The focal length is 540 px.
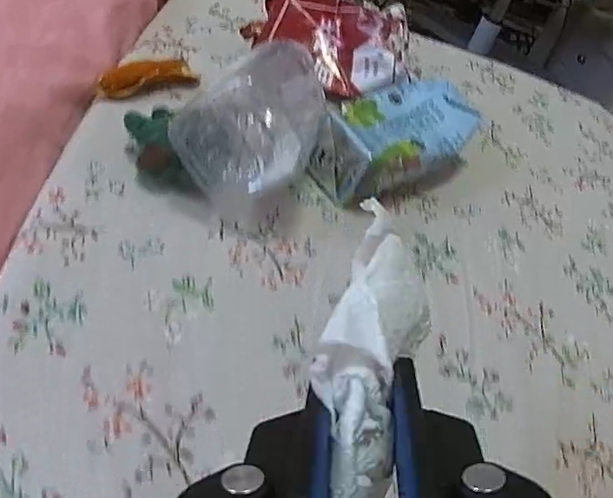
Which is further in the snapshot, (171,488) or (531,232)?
(531,232)

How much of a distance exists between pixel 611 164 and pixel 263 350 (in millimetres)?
411

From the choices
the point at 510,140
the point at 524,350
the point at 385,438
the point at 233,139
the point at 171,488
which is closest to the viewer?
the point at 385,438

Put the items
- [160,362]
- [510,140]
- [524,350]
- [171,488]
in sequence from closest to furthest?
[171,488], [160,362], [524,350], [510,140]

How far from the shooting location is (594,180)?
42.9 centimetres

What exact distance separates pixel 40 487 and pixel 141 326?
8.5 centimetres

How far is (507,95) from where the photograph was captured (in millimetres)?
487

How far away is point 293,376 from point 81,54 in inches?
10.07

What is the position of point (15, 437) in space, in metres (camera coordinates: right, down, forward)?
(-0.115, 0.072, 0.176)

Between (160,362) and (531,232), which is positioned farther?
(531,232)

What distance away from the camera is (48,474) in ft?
0.561

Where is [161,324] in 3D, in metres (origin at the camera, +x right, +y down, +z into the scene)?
(-0.065, 0.033, 0.232)

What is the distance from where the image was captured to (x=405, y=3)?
1379 mm

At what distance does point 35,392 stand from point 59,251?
0.244 feet

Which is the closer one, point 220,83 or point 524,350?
point 220,83

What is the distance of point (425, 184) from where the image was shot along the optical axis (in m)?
0.358

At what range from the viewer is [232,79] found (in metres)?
0.238

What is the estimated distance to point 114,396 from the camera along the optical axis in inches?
7.96

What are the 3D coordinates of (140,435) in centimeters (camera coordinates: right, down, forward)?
(-6.7, 7.3, 19.5)

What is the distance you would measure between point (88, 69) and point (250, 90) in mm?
155

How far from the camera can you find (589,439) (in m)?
0.245

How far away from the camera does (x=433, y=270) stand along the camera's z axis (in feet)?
0.996

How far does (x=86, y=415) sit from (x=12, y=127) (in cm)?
16.8
